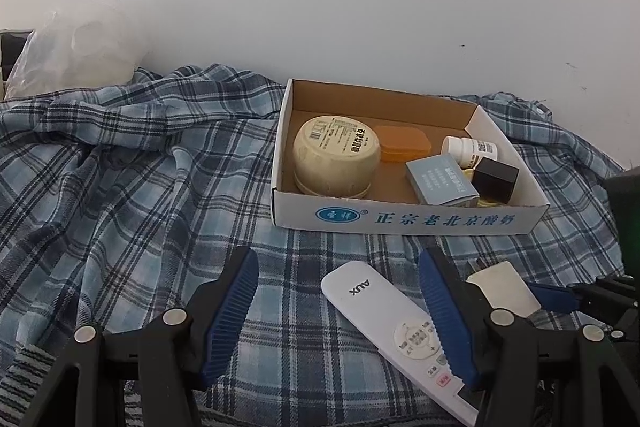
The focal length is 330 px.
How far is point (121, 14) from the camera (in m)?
0.30
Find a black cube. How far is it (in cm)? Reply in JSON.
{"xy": [495, 180], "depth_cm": 27.4}
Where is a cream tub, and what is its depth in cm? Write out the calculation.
Location: (337, 153)
Opposite edges: (292, 152), (380, 160)
Size in pixels = √((380 - 292)² + (160 - 152)²) = 88 px
True size ≈ 7.0 cm
Distance from the camera = focal length · true size / size in pixels = 330 · 7.0 / 88 = 26.2 cm
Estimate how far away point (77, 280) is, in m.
0.16
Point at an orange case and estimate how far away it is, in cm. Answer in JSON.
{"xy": [400, 143], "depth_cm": 32.6}
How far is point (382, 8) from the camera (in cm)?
39.0
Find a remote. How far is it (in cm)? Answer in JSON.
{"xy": [393, 319], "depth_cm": 18.1}
